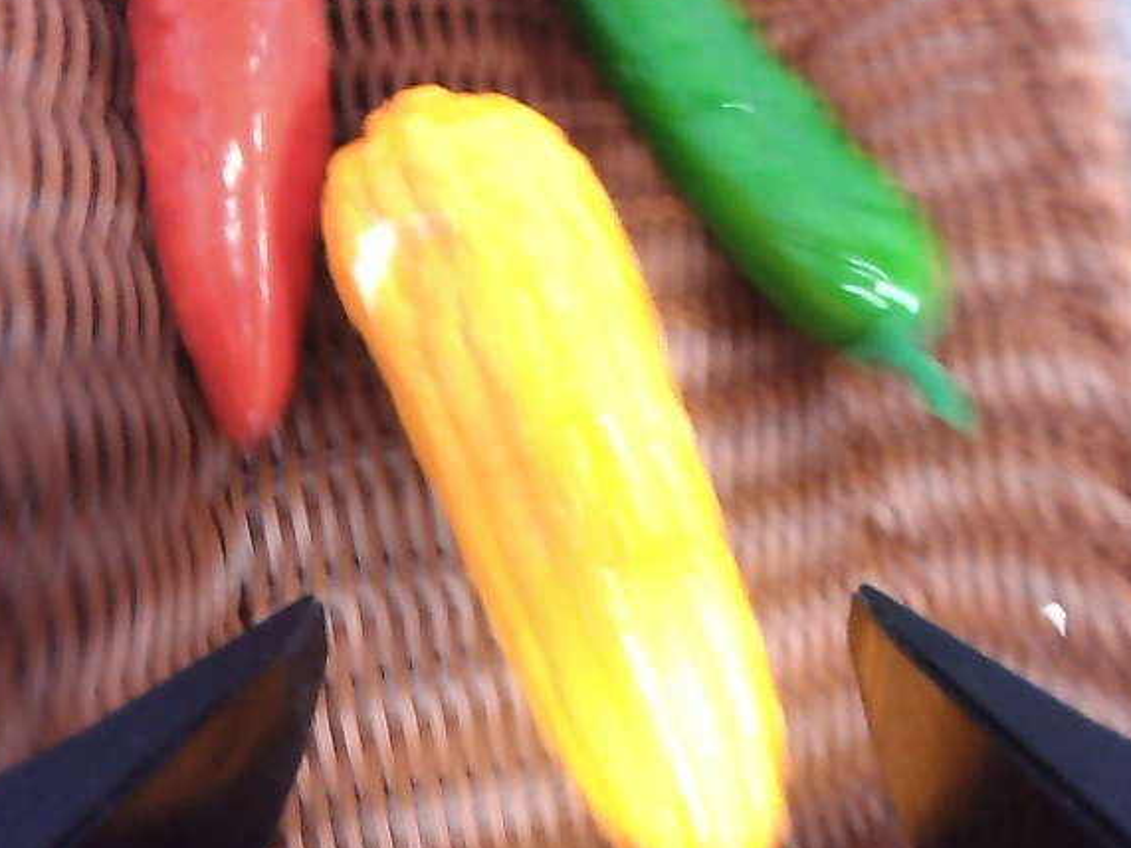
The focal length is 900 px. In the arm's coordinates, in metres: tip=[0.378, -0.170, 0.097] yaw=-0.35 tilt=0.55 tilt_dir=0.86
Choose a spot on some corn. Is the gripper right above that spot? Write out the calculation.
Corn: at (559, 520)
Spot straight below the gripper: (575, 607)
Offset right in the picture ≈ -0.003 m
Offset up in the picture ≈ 0.014 m
Picture right, in the arm's axes = (cos(yaw), sin(yaw)) = (cos(-0.35), sin(-0.35)) = (0.939, -0.343)
Picture up, in the arm's axes = (-sin(yaw), cos(yaw)) = (0.343, 0.939)
Move = offset right * picture right + offset up * picture up = -0.003 * (0.939, -0.343) + 0.014 * (0.343, 0.939) = (0.002, 0.014) m
Goal = tip + move = (0.378, -0.170) + (0.002, 0.014) = (0.380, -0.156) m
Length of the move = sqrt(0.002^2 + 0.014^2) = 0.014 m
Lined up (within 0.02 m)? 0.014 < 0.02, so yes
